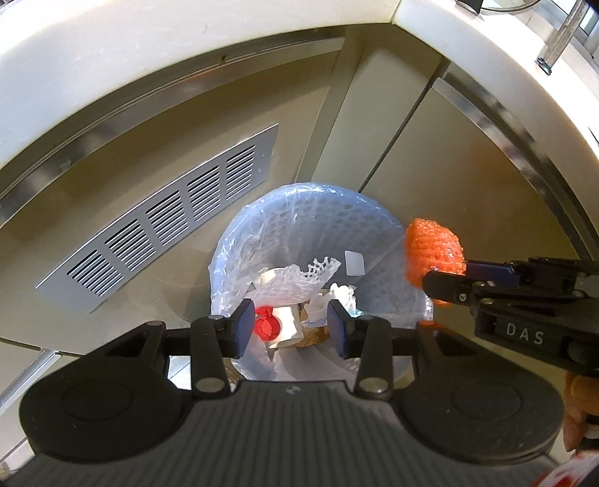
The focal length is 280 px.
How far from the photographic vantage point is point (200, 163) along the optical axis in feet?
0.615

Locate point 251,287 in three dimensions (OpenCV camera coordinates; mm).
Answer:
(-47, 57, 321)

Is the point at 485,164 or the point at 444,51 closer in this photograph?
the point at 444,51

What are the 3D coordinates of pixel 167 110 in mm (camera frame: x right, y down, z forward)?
(-66, -69, 128)

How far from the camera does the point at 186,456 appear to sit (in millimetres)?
38

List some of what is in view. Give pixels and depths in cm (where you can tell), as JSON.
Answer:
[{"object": "bin", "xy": [374, 225], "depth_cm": 34.1}, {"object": "orange wad", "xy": [435, 254], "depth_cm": 17.7}, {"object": "clear plastic liner", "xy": [239, 240]}, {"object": "grey vent grille", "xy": [160, 229], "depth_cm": 20.5}, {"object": "white block", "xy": [288, 324], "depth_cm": 33.5}, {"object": "red plastic cap", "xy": [266, 324], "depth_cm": 34.1}]

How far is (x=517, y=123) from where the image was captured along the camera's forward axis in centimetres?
15.0

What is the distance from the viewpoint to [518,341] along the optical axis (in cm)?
8.7

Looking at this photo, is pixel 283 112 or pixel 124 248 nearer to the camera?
pixel 124 248

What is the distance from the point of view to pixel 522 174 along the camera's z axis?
0.173 metres

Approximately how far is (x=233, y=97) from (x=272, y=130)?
66 mm

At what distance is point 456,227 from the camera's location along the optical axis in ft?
0.868

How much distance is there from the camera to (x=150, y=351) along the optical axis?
0.073 metres

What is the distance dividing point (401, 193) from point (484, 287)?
0.626ft

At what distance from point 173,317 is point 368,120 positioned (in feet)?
1.149

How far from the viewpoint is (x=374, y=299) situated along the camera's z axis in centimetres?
36.8

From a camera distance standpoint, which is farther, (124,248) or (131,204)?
(124,248)

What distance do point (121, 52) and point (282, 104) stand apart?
0.155 m
